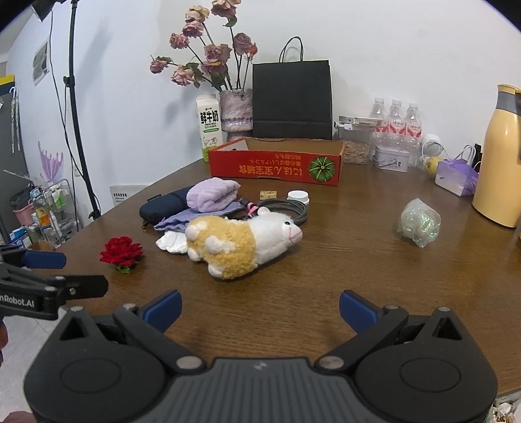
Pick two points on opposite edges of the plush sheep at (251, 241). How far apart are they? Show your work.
True size ≈ 13.7 cm
Endpoints: (187, 252), (302, 234)
Size in the image = √((302 - 187)² + (252 - 234)²) = 116 px
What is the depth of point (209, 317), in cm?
21.6
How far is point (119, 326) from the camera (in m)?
0.073
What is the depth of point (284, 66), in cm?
60.8
